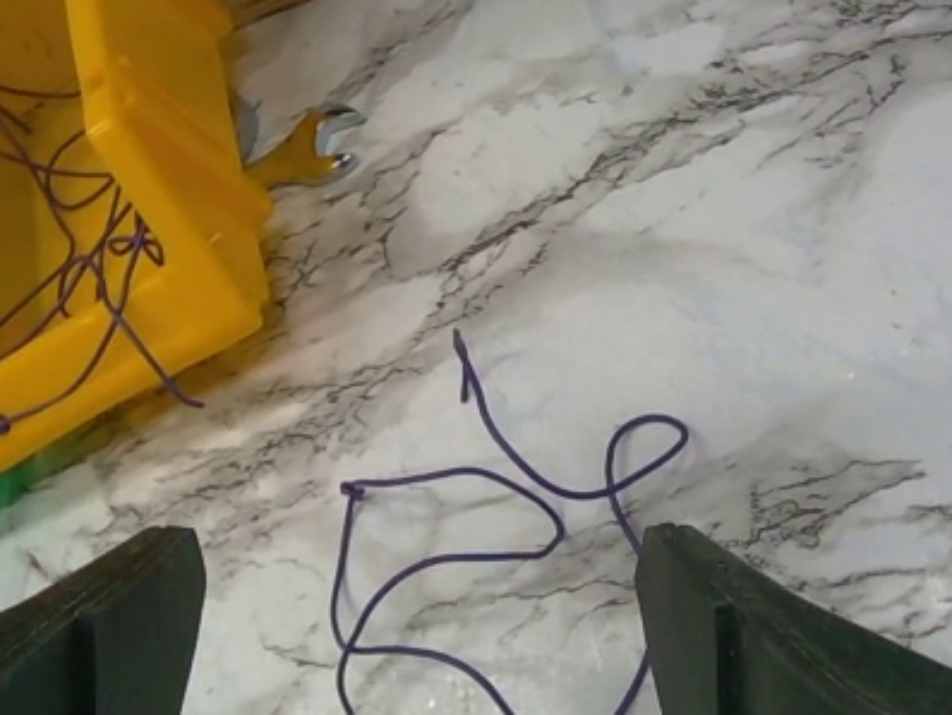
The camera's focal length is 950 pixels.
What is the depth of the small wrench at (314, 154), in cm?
33.4
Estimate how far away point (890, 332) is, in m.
0.230
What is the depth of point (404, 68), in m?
0.328
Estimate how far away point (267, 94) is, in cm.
35.4
